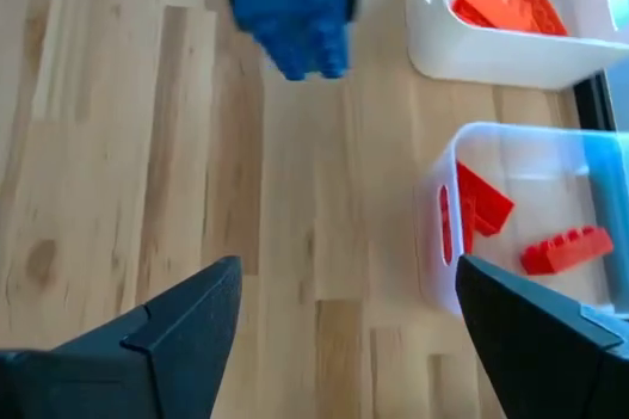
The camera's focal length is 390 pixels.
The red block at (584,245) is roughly 1.1 in across.
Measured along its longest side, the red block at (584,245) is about 2.9 in.
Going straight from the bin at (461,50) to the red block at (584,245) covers 7.5 in.
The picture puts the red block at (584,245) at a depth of 12.6 in.
